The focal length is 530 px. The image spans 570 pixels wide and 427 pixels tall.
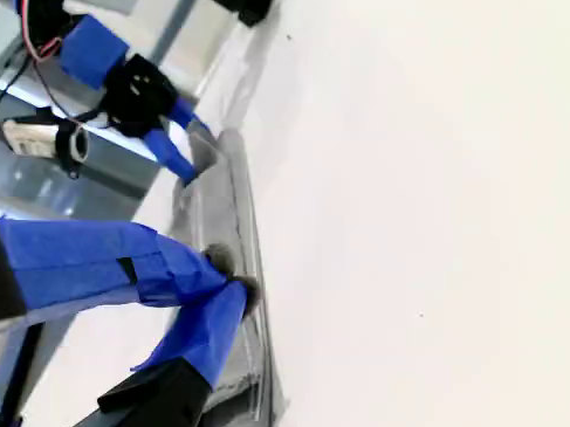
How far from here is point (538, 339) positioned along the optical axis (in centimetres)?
15.6

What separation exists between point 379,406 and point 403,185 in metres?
0.10

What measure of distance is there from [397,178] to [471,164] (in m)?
0.04

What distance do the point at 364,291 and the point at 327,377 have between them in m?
0.04

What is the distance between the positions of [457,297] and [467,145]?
0.213 feet

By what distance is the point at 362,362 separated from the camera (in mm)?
210

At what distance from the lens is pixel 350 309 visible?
0.754 feet

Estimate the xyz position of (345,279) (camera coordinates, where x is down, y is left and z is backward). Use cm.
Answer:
(3.0, -2.8, -24.1)

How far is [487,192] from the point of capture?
0.20 meters

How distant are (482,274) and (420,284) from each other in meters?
0.03

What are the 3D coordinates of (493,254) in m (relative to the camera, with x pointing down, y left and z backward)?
(0.014, -0.071, -0.181)

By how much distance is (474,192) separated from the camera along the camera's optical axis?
0.659 ft

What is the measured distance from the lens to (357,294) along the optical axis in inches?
9.05

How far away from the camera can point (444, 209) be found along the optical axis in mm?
210

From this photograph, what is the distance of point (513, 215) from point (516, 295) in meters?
0.03

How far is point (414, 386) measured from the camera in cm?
18.5

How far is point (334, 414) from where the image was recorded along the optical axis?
21.0 centimetres

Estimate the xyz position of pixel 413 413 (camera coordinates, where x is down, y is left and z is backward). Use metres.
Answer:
(0.069, -0.044, -0.181)
